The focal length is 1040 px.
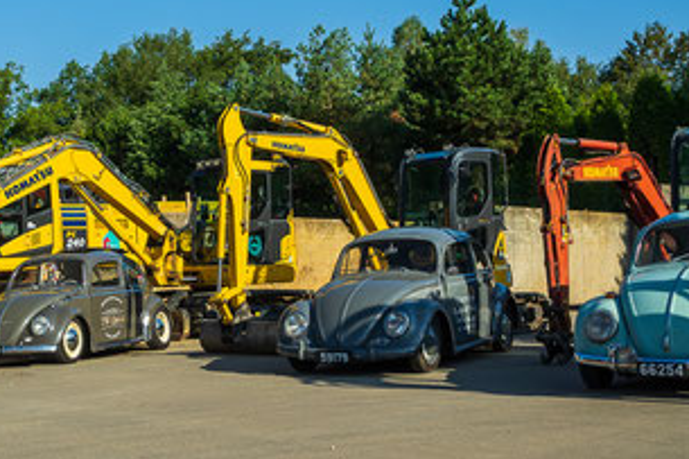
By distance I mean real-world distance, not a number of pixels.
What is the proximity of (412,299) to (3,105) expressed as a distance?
3564cm

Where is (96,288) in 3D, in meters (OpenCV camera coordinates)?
(-4.12, 0.98, 16.96)

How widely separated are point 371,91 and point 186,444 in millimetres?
34523

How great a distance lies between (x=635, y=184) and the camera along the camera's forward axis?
61.5 ft

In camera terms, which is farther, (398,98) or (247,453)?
(398,98)

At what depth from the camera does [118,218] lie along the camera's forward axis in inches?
886

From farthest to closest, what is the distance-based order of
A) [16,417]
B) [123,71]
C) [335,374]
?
[123,71] > [335,374] > [16,417]

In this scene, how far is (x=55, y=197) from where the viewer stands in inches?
867

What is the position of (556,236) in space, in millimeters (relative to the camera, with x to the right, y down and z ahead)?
(3124, 95, 15874)

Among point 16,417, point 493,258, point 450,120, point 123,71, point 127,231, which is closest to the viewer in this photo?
point 16,417

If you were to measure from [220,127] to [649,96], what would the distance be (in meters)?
26.3

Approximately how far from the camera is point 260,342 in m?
16.7

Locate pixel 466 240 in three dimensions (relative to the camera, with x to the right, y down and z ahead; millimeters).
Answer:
(1772, 162, 15561)

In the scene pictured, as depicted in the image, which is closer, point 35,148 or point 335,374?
point 335,374

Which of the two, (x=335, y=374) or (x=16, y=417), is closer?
(x=16, y=417)

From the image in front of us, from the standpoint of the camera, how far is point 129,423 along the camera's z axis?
380 inches

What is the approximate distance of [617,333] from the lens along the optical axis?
10.8 metres

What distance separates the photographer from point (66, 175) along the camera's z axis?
2115cm

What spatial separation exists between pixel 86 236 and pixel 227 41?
5273cm

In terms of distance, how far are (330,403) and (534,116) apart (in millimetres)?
29363

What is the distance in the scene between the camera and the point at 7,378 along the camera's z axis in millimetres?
14239

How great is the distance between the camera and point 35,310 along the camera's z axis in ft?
51.6

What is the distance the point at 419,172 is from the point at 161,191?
2552 cm
